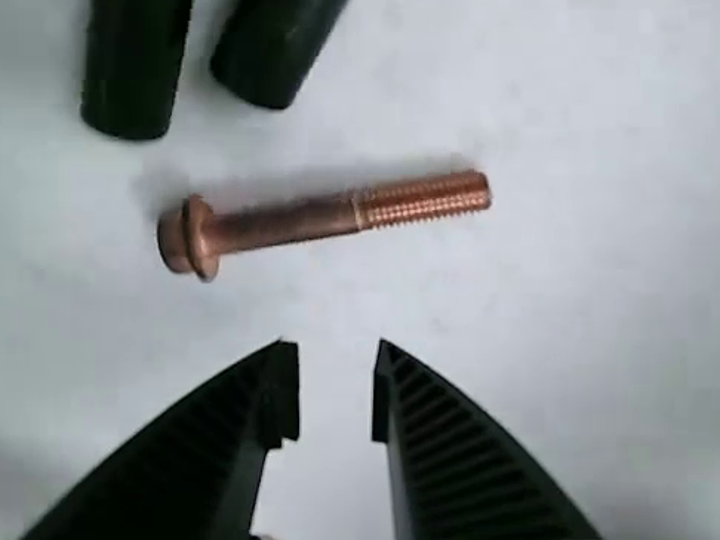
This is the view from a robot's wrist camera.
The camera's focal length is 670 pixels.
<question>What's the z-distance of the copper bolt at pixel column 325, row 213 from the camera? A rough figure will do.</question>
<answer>15 cm.</answer>
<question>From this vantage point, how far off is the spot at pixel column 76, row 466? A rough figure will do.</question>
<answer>23 cm.</answer>
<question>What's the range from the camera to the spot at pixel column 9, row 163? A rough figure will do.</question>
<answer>15 cm.</answer>
